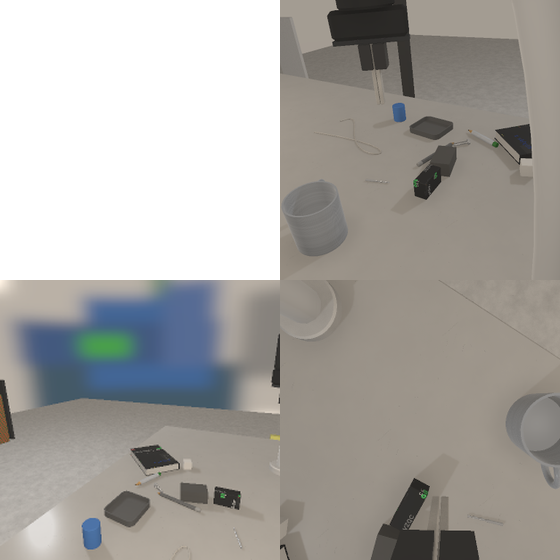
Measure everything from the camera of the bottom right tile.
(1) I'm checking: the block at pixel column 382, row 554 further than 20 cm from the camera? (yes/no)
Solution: yes
